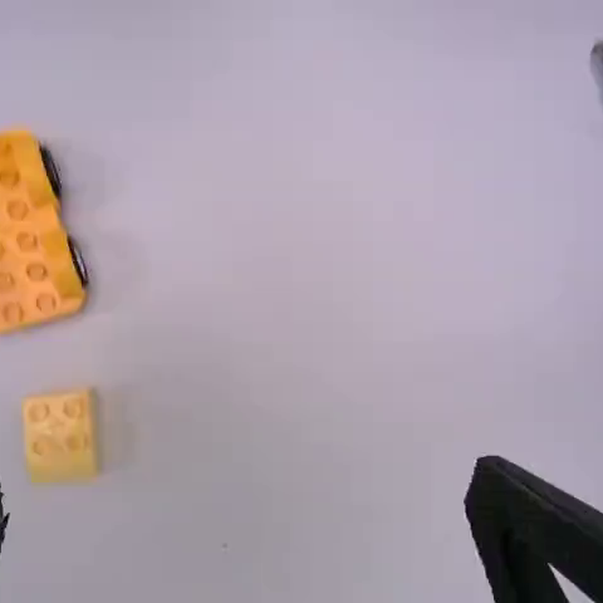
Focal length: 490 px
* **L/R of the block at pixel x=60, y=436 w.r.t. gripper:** left
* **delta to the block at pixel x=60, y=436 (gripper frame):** 85 mm left, 88 mm down, 116 mm forward
